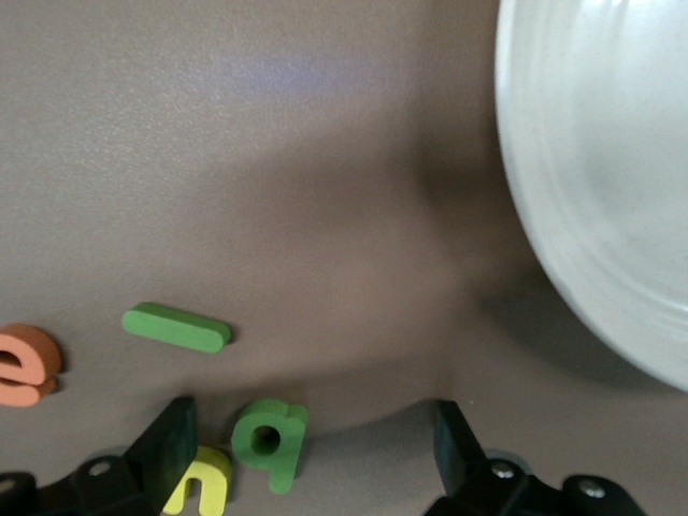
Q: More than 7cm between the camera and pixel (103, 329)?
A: Yes
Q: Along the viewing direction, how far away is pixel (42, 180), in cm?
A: 12.4cm
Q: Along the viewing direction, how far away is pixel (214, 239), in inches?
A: 5.1in
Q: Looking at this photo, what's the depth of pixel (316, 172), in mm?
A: 126mm
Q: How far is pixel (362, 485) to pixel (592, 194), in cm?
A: 12.8cm
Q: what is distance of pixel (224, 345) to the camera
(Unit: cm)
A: 13.3cm
